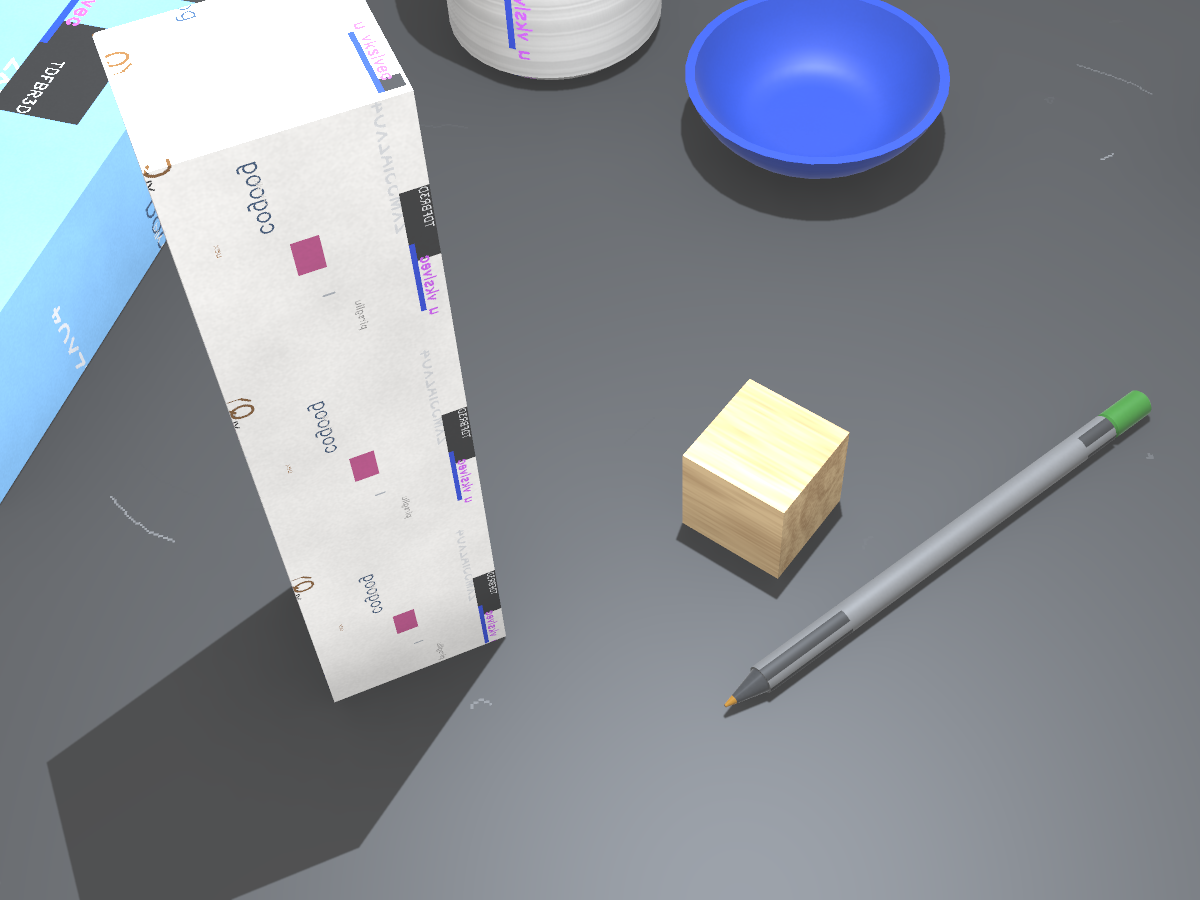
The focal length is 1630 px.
From the camera, the bowl located at (x=817, y=83) is more distant than the cube located at (x=763, y=477) by 12.4cm.
From the viewpoint of this photo, the pen located at (x=940, y=548) is 41.8cm away.
From the viewpoint of this photo, the spot at (x=223, y=380) is 30.4cm away.
A straight line from the pen located at (x=940, y=548) to the cube located at (x=763, y=477) would be 5.2cm long.
